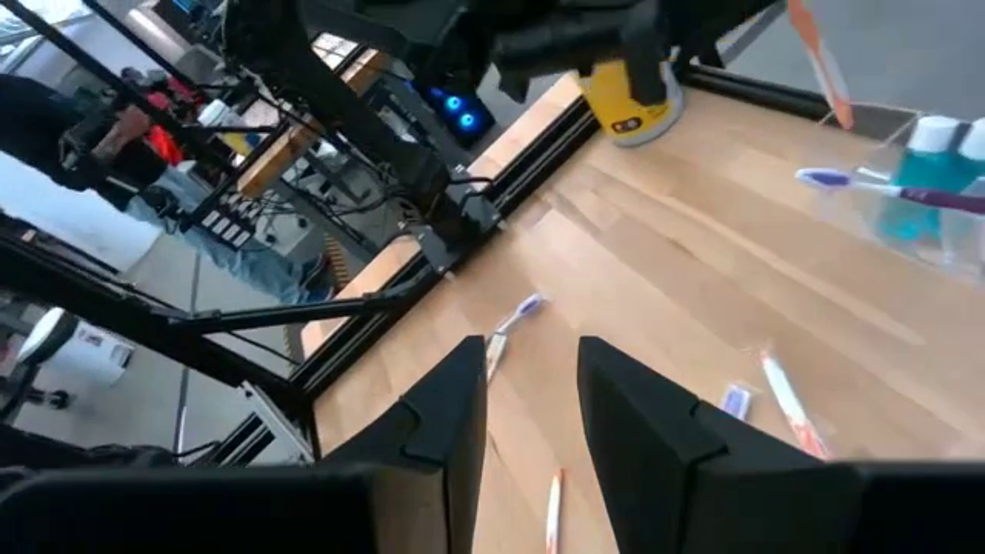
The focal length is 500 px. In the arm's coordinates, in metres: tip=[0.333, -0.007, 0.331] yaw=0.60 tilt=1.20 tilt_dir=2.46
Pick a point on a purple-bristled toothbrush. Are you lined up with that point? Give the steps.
Purple-bristled toothbrush: at (956, 202)
Where the gripper would land, going straight down: below the image
Error right in the image ~ 0.170 m
Error up in the image ~ 0.192 m
Image right, in the arm's axes = (cos(yaw), sin(yaw)) = (cos(0.60), sin(0.60)) = (0.825, 0.565)
Image up, in the arm's axes = (-sin(yaw), cos(yaw)) = (-0.565, 0.825)
Move = error right * image right + error up * image up = 0.170 * (0.825, 0.565) + 0.192 * (-0.565, 0.825) = (0.032, 0.254) m
New position = tip + move = (0.333, -0.007) + (0.032, 0.254) = (0.365, 0.247) m
Length of the move = sqrt(0.032**2 + 0.254**2) = 0.256 m
Lined up (within 0.02 m)? 0.256 >= 0.02, so no
